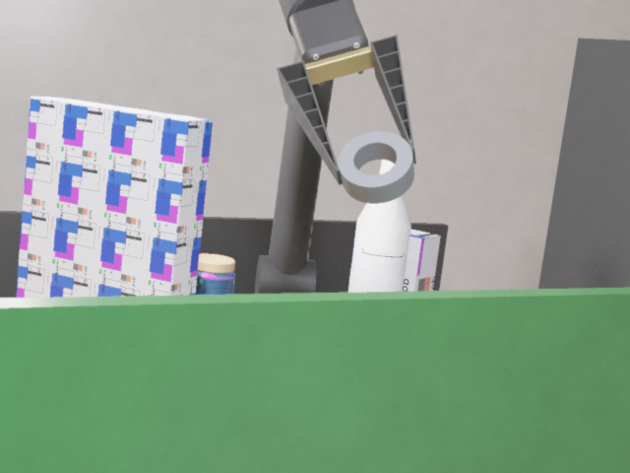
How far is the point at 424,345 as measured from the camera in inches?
27.04

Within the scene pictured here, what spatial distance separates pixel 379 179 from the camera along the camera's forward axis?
2.349 ft

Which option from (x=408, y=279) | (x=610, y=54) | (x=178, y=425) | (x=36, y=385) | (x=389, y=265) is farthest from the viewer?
(x=610, y=54)

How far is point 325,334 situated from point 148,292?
45.8 centimetres

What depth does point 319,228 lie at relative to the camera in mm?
1872

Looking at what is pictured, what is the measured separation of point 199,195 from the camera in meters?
1.07

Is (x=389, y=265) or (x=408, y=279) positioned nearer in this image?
(x=389, y=265)

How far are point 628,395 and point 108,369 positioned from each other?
45.0 centimetres

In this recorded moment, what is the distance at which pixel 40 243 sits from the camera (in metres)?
1.11

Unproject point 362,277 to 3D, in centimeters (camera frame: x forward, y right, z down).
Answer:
(138.0, 6.6, 5.7)

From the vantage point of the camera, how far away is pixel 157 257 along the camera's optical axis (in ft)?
3.45

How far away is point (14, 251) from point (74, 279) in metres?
0.53

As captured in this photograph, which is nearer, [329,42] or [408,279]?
[329,42]

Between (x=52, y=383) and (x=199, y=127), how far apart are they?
0.53 meters

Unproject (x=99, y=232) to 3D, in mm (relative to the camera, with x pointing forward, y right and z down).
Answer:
(1077, -233, -5)

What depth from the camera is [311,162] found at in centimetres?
117.4

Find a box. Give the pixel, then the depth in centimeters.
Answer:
[111, 201], 106.7 centimeters

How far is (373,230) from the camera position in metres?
1.37
